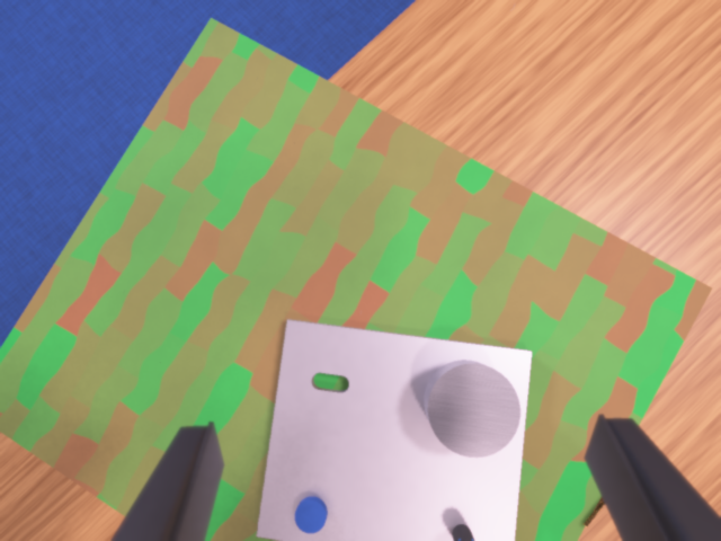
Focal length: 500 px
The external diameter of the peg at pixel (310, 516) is 0.7 in.
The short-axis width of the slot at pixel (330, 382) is 0.4 in.
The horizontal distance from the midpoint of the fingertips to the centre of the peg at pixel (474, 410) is 1.8 in.
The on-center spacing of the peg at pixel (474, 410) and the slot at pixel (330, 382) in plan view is 3.2 in.
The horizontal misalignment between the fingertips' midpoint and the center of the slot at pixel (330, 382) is 1.6 in.
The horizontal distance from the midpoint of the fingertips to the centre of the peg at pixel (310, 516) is 3.8 in.
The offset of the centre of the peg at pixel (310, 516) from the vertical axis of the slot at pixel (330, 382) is 3.0 in.
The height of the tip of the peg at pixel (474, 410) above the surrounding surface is 1.2 in.
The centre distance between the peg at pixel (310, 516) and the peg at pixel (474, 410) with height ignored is 4.4 in.
